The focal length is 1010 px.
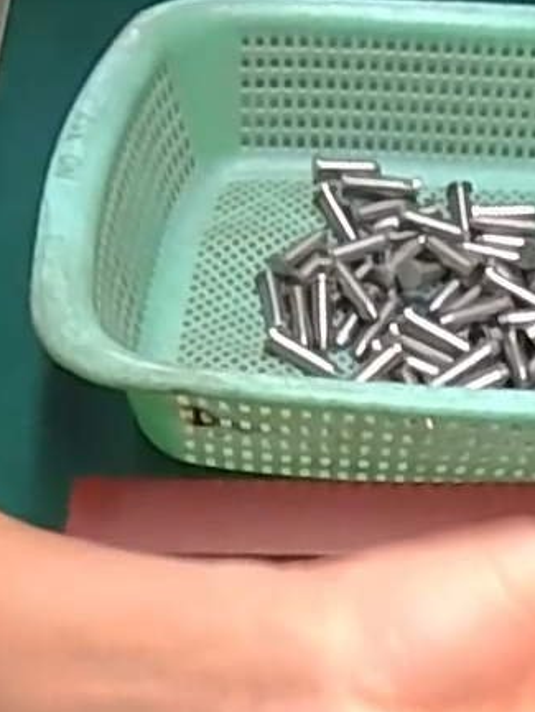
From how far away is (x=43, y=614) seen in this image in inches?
9.49

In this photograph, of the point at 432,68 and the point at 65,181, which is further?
the point at 432,68

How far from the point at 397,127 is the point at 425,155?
0.060 ft

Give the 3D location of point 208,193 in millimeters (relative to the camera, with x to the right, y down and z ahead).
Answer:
(-25, -70, 437)

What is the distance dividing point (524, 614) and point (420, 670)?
24 millimetres

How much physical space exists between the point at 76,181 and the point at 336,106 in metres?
0.151

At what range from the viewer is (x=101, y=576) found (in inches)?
9.71

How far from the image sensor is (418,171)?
441 mm

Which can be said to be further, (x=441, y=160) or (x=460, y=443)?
(x=441, y=160)

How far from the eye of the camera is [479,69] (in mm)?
423

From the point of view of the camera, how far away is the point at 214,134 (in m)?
0.438

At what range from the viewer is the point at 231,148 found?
0.443 m

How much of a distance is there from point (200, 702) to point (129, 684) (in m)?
0.018

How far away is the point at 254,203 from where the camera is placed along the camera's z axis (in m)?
0.436

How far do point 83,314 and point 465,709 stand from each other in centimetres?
14.9

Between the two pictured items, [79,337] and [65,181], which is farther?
[65,181]

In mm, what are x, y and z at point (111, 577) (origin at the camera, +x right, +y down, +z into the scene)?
(-36, 52, 245)

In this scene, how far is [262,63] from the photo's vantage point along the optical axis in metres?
0.426

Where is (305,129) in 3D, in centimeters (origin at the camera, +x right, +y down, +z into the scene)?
(1.7, -10.0, 44.5)

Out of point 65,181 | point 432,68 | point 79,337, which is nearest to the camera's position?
point 79,337

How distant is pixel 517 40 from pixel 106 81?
17.2cm

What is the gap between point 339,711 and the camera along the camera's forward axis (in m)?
0.205

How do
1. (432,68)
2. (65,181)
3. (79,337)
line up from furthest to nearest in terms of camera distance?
1. (432,68)
2. (65,181)
3. (79,337)
